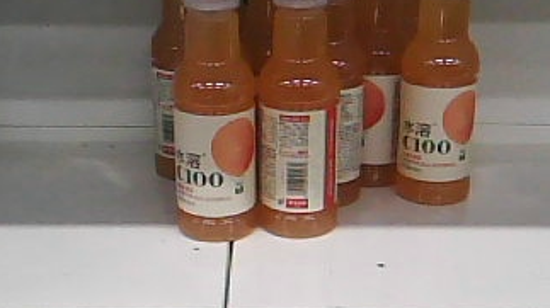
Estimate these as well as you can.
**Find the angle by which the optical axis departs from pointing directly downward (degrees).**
69

